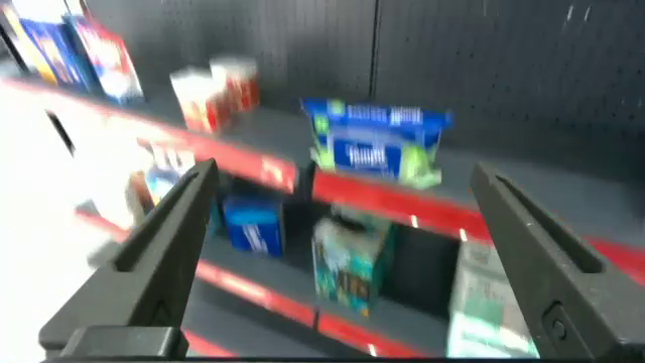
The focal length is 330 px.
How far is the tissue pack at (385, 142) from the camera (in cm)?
44.5
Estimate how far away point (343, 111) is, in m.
0.451
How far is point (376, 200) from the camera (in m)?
0.479
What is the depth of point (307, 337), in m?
1.016
